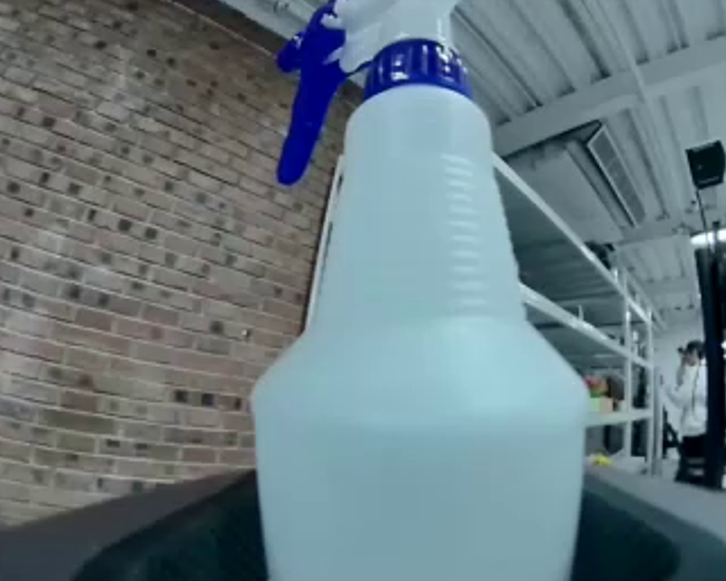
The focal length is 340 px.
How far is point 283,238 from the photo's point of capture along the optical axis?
1265 mm

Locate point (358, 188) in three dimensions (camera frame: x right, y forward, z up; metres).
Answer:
(-0.001, 0.076, 0.023)

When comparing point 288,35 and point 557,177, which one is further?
point 557,177

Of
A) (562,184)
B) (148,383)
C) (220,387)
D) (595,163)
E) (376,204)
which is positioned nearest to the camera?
(376,204)

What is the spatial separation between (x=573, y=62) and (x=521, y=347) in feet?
7.570

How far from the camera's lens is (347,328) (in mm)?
63

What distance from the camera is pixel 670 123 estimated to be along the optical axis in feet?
5.320

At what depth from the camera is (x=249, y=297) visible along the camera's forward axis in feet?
3.800

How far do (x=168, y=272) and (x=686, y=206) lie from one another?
12.731 feet

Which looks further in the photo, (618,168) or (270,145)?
(618,168)

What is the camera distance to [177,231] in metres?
1.044

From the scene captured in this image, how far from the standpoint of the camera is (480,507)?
0.044 metres

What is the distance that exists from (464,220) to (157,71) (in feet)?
4.764

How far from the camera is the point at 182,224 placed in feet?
3.460

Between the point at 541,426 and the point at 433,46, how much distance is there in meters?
0.098

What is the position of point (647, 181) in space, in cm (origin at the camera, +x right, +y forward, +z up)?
(232.7, 220.6, 93.6)

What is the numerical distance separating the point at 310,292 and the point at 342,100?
949mm

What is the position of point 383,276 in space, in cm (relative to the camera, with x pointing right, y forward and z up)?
(0.4, 6.5, 0.3)

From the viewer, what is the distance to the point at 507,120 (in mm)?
2104

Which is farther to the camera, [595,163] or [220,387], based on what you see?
[595,163]

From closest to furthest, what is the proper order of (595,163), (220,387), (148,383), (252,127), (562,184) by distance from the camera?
(148,383), (220,387), (252,127), (595,163), (562,184)

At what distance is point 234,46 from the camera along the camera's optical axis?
122.3cm

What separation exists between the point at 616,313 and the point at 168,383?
2.927 m
